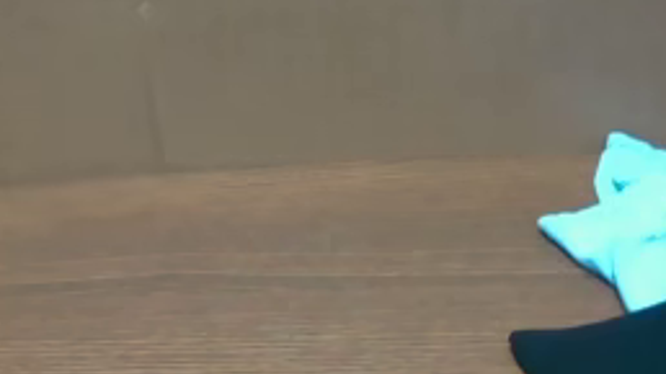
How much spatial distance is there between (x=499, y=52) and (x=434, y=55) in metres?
0.04

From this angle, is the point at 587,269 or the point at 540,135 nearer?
the point at 587,269

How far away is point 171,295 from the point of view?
0.48 metres

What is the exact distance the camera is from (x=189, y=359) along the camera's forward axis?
0.42 m

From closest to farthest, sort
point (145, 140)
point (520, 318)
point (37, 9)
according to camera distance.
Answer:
point (520, 318) < point (37, 9) < point (145, 140)

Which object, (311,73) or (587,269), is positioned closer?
(587,269)

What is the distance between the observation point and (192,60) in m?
0.60

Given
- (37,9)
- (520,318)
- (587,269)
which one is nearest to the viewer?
(520,318)

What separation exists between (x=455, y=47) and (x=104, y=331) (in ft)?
1.03

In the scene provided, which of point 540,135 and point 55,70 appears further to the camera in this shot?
point 540,135

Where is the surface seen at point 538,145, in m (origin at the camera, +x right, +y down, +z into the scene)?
(0.145, -0.030, 0.638)

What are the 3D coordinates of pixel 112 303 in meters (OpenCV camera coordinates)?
(-0.128, 0.067, 0.469)

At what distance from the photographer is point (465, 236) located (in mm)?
529

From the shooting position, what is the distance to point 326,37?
1.954ft

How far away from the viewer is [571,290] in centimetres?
47.3

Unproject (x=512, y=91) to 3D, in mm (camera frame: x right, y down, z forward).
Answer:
(123, -67, 619)

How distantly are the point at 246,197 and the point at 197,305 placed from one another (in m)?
0.14

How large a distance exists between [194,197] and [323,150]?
10.5cm

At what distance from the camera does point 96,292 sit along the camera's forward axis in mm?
481

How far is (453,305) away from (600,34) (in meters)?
0.25

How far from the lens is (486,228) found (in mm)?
539

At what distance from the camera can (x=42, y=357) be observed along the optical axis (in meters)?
0.42
